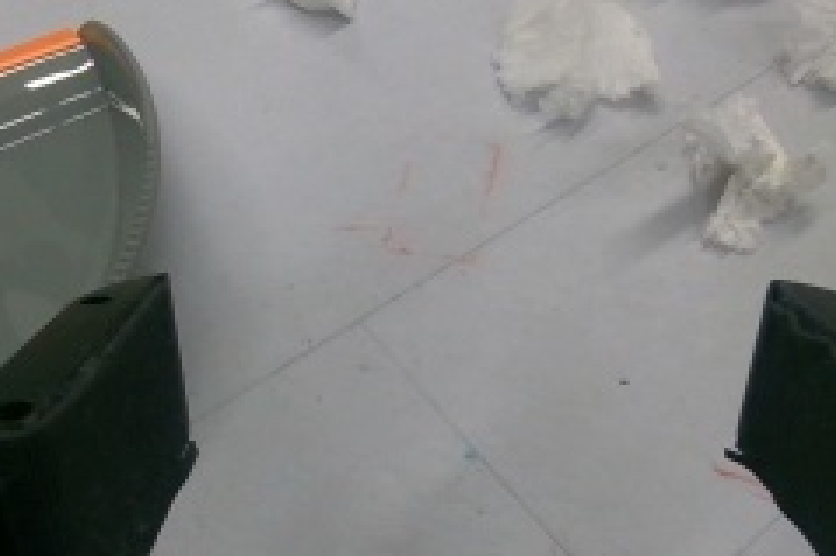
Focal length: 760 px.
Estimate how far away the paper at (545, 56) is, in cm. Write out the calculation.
Actual span ≈ 4.7 cm
Endpoints: (496, 74), (638, 24)
Span in the image = sqrt((638 - 496)^2 + (74 - 24)^2) = 151 px
Depth = focal length * actual span / span in the image = 760 * 4.7 / 151 = 23.7 cm
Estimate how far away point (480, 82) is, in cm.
22.2
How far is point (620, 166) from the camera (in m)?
0.206
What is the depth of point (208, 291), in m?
0.184
